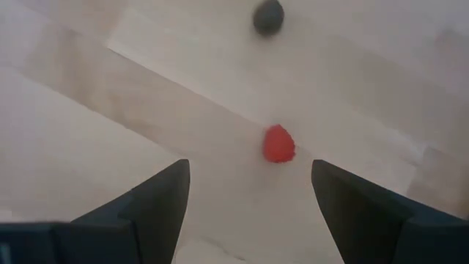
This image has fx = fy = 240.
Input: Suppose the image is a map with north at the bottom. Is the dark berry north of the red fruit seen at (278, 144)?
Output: no
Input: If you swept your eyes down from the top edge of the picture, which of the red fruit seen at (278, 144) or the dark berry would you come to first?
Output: the dark berry
